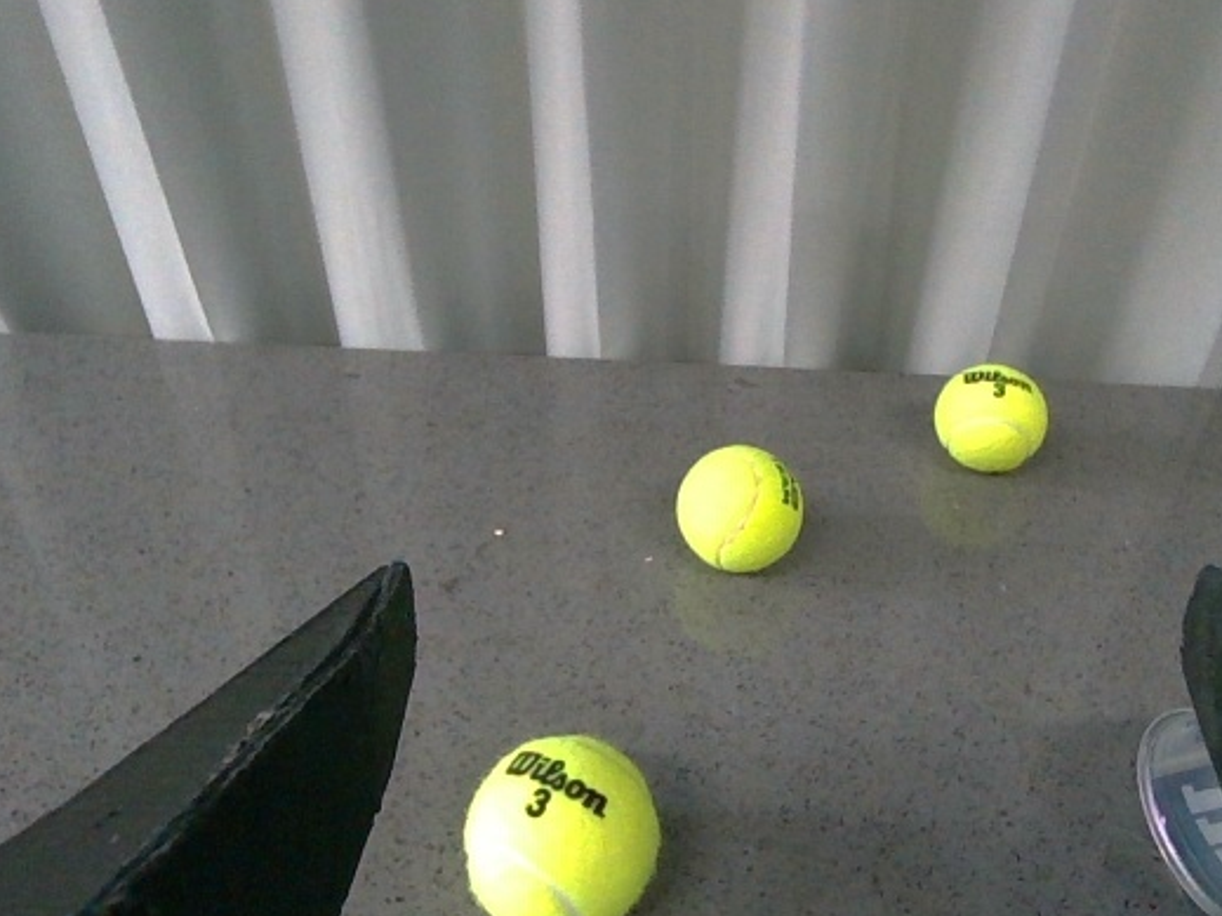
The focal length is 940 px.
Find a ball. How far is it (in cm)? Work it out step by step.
Location: (561, 822)
Edges: (467, 853), (658, 824)
Span in pixels = √((658 − 467)² + (853 − 824)²) = 193 px
True span ≈ 6.6 cm
Distance from the camera = focal length × true span ÷ span in pixels = 940 × 6.6 ÷ 193 = 32.1 cm
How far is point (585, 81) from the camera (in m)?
0.585
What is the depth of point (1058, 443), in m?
0.647
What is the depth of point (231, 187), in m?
0.660
